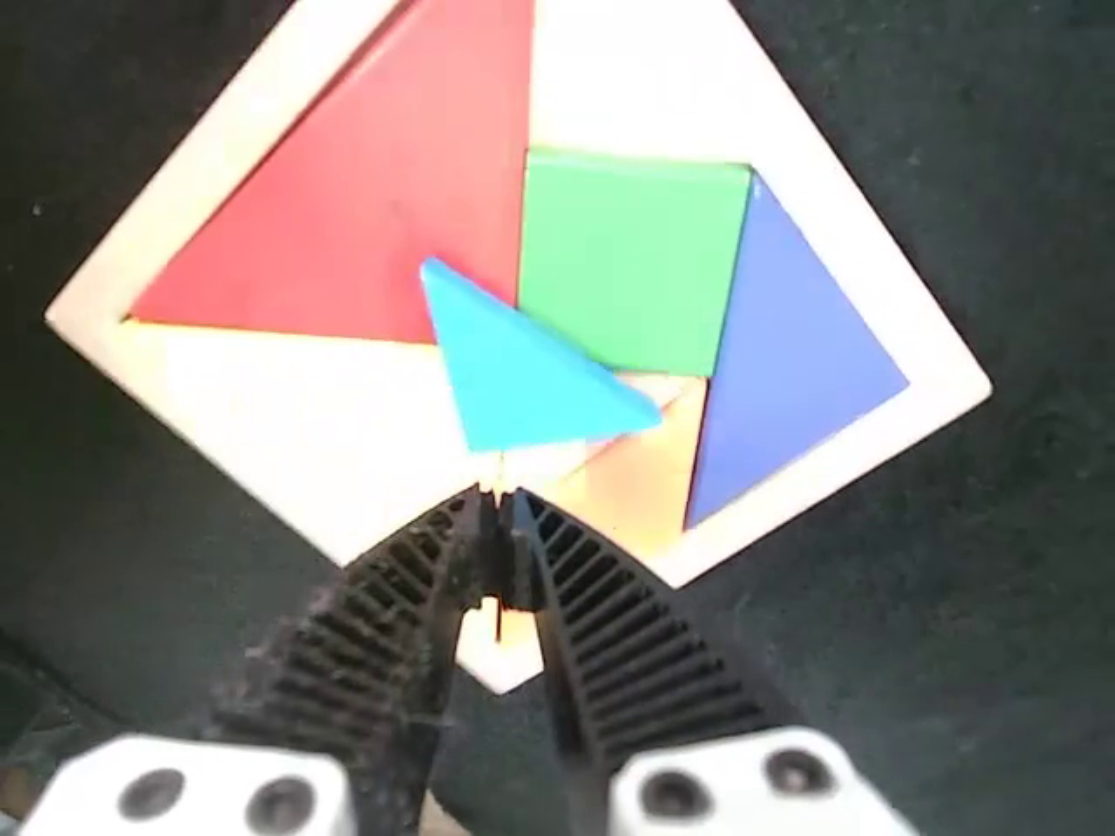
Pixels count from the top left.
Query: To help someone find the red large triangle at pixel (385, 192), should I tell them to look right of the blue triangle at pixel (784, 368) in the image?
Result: no
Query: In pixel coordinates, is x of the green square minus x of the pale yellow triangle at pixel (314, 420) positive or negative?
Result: positive
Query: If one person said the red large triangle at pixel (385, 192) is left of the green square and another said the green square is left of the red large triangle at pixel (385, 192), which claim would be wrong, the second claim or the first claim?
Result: the second claim
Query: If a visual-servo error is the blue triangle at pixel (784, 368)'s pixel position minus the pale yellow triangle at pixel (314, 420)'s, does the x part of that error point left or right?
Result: right
